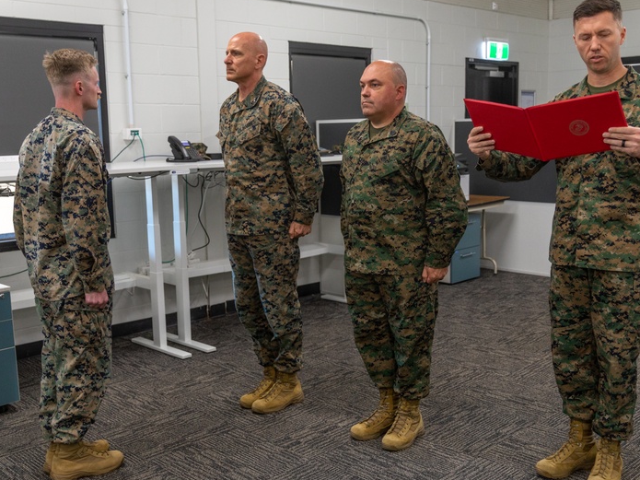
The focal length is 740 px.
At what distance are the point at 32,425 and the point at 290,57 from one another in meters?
3.21

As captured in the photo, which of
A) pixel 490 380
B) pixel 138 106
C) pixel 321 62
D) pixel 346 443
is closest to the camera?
pixel 346 443

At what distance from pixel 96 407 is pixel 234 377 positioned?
46.2 inches

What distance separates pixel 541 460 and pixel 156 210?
2394mm

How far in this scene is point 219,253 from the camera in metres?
5.01

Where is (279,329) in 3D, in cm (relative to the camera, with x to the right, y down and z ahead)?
(-17, 38, 309)

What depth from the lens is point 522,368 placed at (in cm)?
372

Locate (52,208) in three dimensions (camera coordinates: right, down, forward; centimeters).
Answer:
(-86, -10, 236)

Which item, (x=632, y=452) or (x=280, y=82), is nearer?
(x=632, y=452)

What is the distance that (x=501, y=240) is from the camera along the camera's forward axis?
611 cm

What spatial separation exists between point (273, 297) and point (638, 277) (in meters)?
1.42

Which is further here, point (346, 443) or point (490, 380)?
point (490, 380)

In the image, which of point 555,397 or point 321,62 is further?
point 321,62

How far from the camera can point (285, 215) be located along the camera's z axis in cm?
303

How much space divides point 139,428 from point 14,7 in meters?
2.37

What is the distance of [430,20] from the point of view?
637 centimetres

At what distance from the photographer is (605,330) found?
2.28 meters

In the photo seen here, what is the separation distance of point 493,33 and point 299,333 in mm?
4814

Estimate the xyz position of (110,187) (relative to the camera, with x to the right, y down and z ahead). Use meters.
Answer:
(-1.24, -0.31, 4.39)

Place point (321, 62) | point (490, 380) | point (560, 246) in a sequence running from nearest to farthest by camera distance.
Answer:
1. point (560, 246)
2. point (490, 380)
3. point (321, 62)

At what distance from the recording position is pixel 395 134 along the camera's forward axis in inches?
102

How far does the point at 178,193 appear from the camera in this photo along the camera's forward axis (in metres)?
4.00

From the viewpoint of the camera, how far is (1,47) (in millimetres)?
3928
